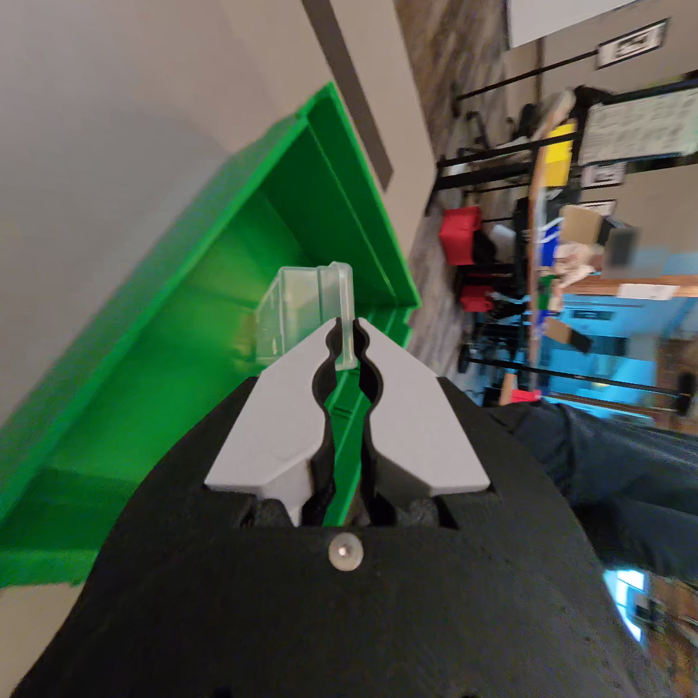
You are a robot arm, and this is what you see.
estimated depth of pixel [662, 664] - 4.456 m
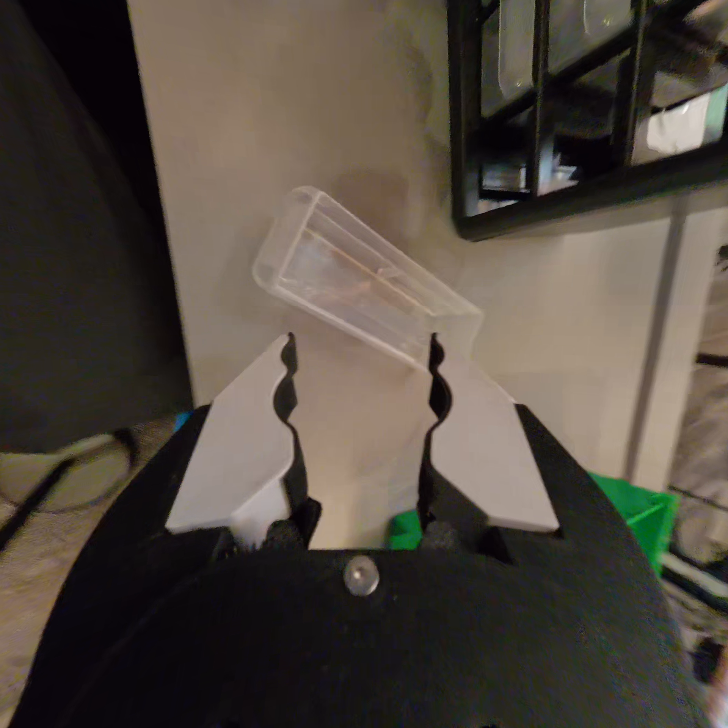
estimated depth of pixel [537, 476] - 0.070 m
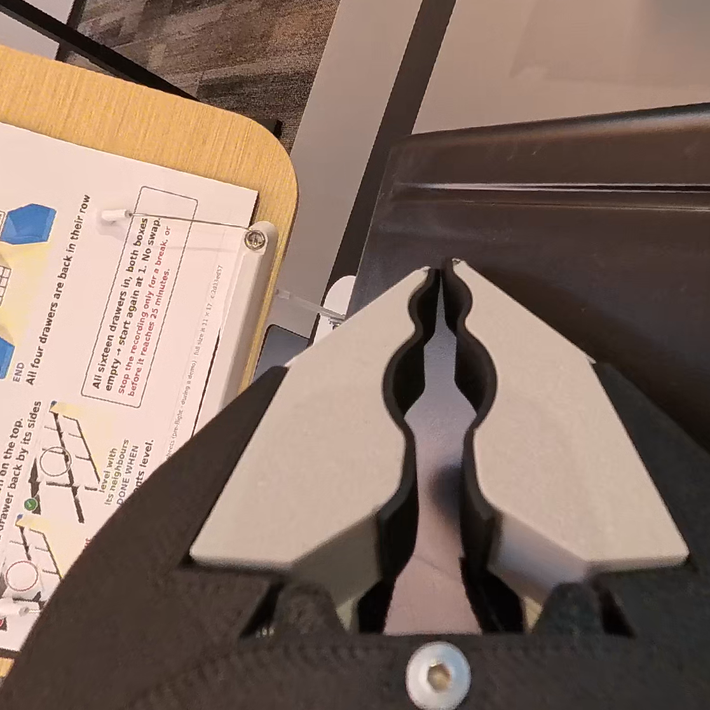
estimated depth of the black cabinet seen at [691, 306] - 0.103 m
